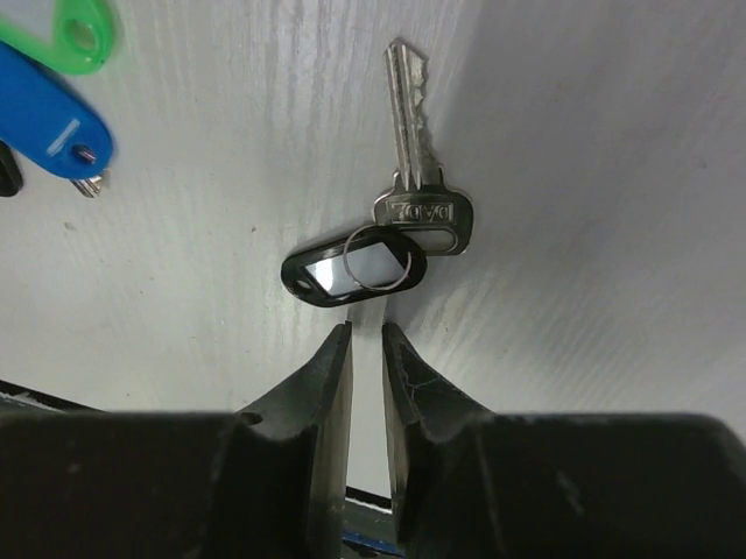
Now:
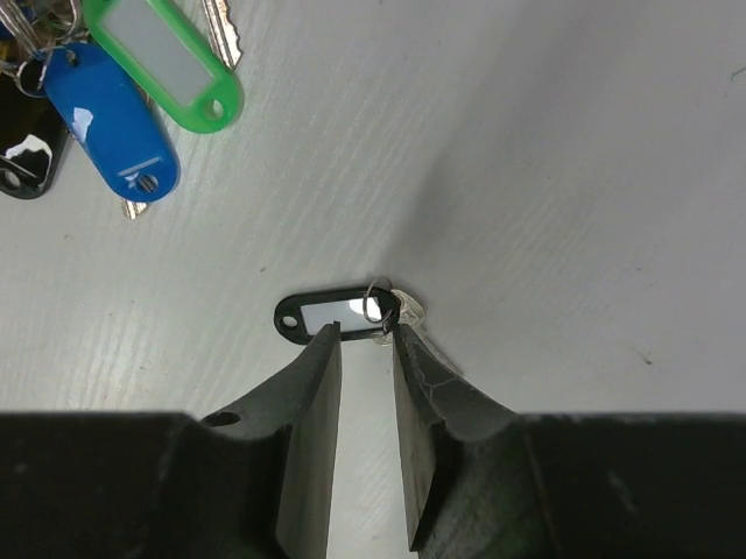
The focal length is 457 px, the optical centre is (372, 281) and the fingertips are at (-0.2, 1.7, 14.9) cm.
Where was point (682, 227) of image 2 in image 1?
out of view
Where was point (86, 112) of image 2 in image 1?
out of view
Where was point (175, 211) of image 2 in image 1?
[135, 178]
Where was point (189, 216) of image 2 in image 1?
[151, 181]
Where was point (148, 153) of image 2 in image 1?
[62, 119]
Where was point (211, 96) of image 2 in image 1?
[68, 14]
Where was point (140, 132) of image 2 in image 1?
[37, 96]
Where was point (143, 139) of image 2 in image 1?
[48, 105]
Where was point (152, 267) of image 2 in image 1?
[148, 241]
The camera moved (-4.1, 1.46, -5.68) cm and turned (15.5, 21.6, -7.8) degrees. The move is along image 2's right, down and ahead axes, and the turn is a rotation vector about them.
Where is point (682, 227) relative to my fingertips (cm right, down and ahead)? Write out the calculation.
Same point in image 1: out of view, so can't triangulate
Estimated depth: about 16.0 cm
Right of the camera = (x - centre x) * depth / focal length = (682 - 372) * 16.0 / 457 = 10.9 cm
Down from the camera = (y - centre y) * depth / focal length = (227 - 281) * 16.0 / 457 = -1.9 cm
Offset = (right, down, depth) - fingertips = (10.9, -1.9, 16.0) - (-0.2, 1.7, 14.9) = (11.1, -3.6, 1.1) cm
Would the fingertips close on that exact spot? no
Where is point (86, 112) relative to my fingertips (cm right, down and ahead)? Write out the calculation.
Same point in image 1: out of view, so can't triangulate
Estimated depth: about 13.2 cm
Right of the camera = (x - centre x) * depth / focal length = (86 - 372) * 13.2 / 457 = -8.3 cm
Down from the camera = (y - centre y) * depth / focal length = (112 - 281) * 13.2 / 457 = -4.9 cm
Offset = (right, down, depth) - fingertips = (-8.3, -4.9, 13.2) - (-0.2, 1.7, 14.9) = (-8.1, -6.6, -1.7) cm
Would the fingertips close on that exact spot? no
